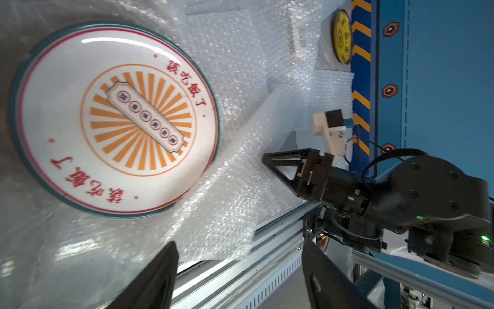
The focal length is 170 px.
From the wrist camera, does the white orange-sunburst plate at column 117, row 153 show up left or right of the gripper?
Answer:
left
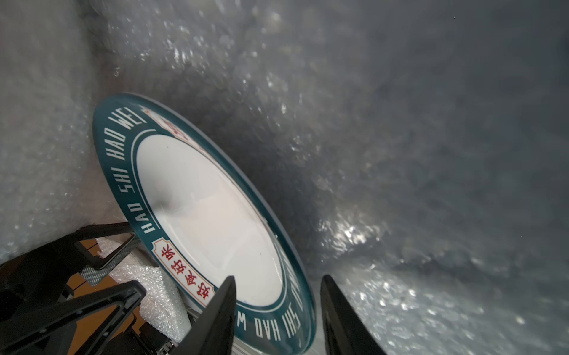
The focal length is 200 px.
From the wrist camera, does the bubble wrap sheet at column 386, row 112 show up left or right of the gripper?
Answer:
right
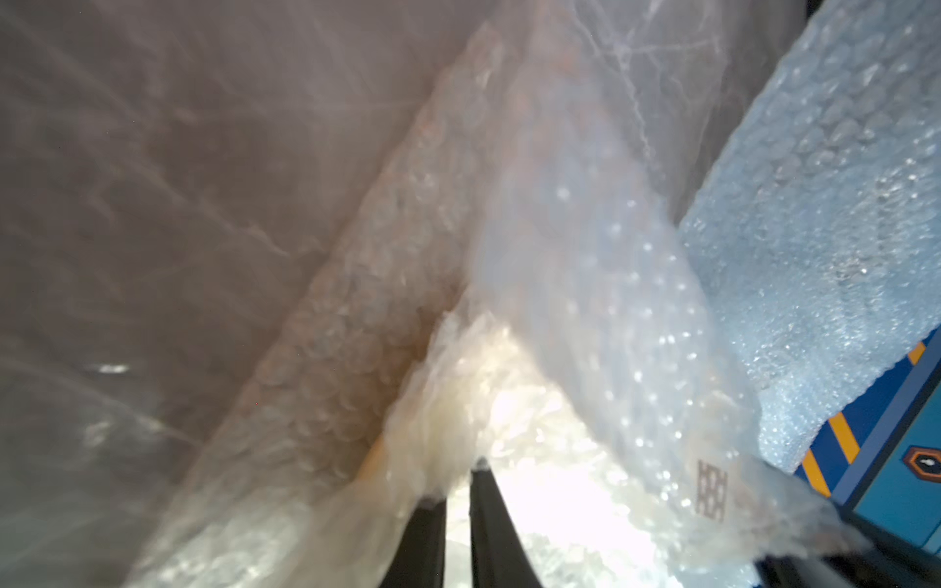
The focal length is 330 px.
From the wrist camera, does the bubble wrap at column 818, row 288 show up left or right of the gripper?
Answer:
right
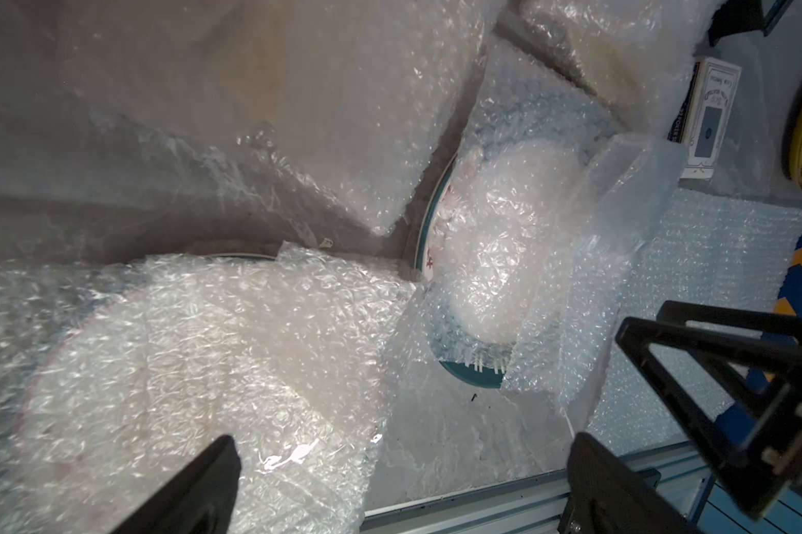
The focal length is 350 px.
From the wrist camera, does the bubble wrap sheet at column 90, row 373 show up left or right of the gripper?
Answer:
left
